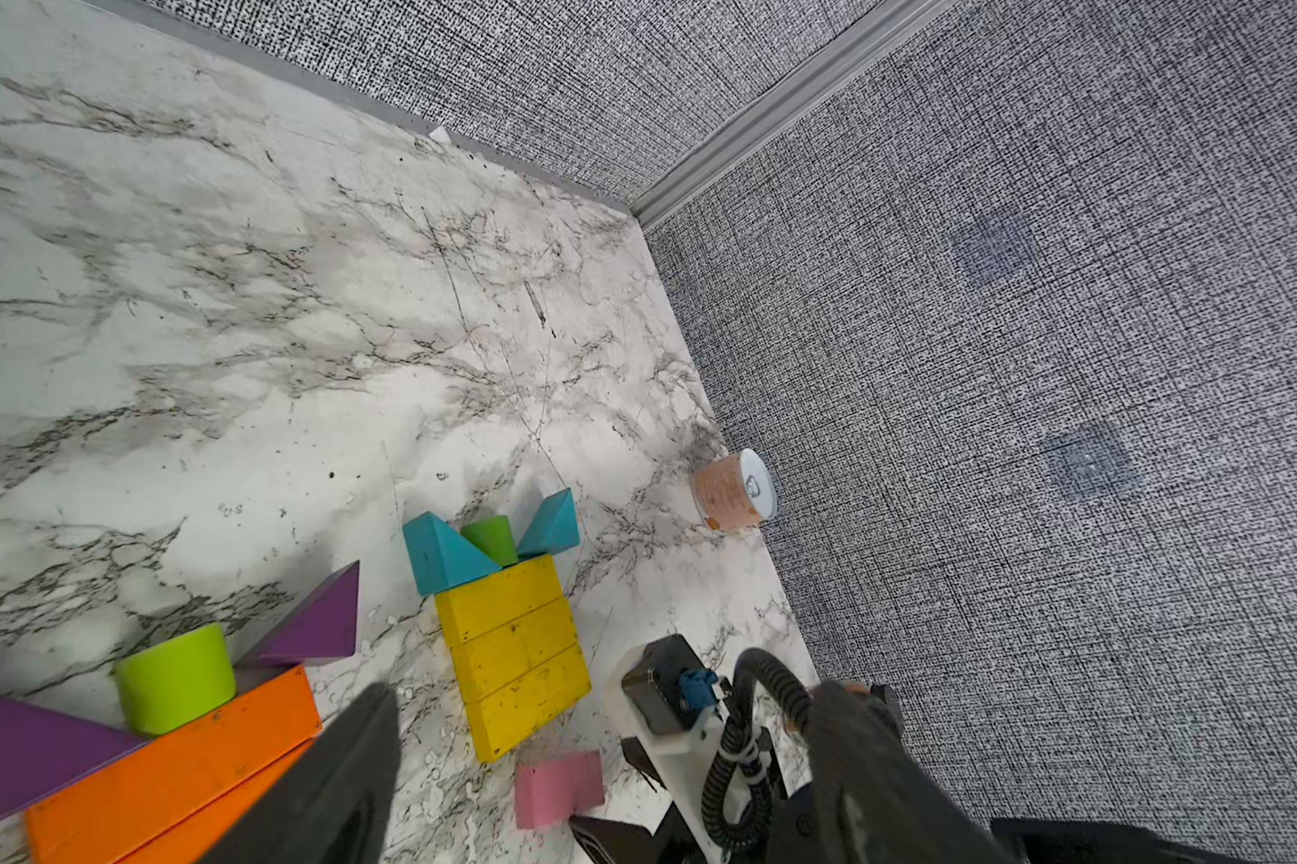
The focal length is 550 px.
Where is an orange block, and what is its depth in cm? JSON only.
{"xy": [117, 810], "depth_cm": 18.4}
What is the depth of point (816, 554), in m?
0.685
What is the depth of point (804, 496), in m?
0.691
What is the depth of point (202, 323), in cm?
27.5
